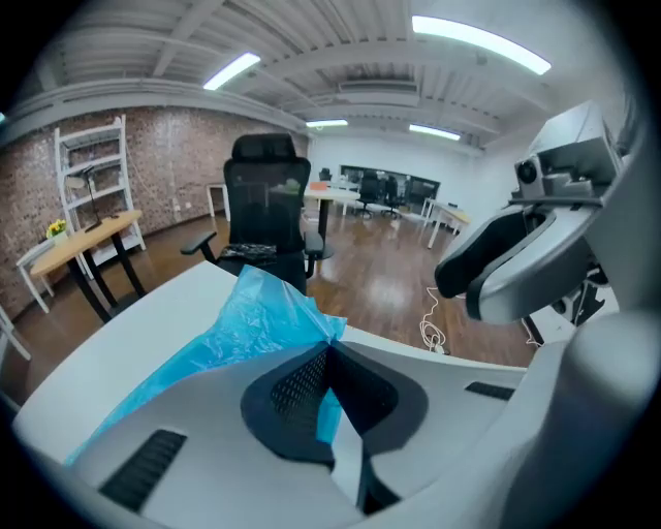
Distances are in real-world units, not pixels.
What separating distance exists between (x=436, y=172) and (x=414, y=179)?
0.721 m

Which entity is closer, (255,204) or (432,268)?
(255,204)

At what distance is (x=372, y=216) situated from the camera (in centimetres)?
397.5

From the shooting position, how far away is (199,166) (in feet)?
7.935

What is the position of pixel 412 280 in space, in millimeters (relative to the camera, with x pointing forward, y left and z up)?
(1643, -978, -222)

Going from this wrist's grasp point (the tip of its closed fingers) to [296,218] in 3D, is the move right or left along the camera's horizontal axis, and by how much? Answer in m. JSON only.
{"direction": "left", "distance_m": 0.187}

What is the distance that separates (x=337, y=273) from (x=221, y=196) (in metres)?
3.468

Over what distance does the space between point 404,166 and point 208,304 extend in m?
5.654

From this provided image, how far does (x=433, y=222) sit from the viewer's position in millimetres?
4256

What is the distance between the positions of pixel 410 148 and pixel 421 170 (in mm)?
803

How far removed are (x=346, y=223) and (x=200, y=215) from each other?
127.55 inches

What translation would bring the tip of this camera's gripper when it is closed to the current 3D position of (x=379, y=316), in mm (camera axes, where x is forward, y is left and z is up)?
(1078, -418, -398)

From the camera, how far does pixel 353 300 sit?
133.7 cm

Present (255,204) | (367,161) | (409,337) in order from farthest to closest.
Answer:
(367,161) > (409,337) > (255,204)

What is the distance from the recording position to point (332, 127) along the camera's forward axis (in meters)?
4.404

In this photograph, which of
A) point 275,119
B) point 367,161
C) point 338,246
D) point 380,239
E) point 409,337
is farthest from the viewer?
point 367,161

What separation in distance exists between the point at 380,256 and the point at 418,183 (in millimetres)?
3837

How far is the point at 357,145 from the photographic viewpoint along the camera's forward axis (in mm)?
4464

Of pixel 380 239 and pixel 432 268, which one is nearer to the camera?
pixel 432 268

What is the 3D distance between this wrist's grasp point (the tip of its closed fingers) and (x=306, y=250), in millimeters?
526

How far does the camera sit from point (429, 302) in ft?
4.399

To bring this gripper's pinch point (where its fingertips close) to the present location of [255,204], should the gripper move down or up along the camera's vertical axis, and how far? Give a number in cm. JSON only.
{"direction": "up", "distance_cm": 38.4}

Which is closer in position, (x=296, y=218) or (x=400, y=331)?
(x=296, y=218)

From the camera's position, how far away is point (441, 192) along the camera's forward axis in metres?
3.940

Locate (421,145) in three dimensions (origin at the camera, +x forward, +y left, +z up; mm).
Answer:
(3688, -2916, 3569)

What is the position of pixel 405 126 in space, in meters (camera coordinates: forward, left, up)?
(3.491, -2.341, 4.026)

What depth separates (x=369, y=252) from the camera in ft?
7.066
